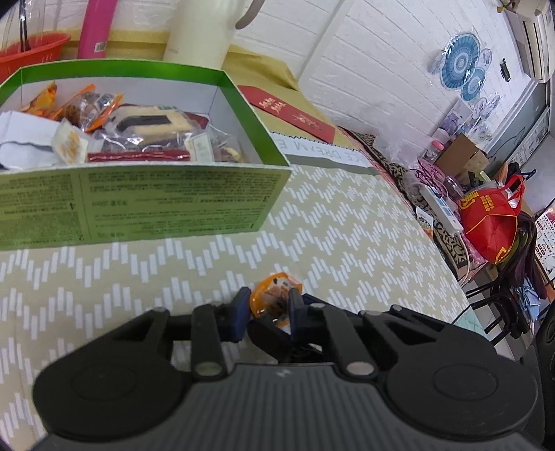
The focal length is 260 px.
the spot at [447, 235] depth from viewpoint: 65.0 centimetres
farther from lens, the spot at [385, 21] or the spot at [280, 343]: the spot at [385, 21]
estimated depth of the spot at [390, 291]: 25.0 centimetres
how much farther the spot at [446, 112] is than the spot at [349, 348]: 95.3 centimetres
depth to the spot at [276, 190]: 19.0 centimetres
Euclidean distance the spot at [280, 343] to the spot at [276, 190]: 11.1 centimetres
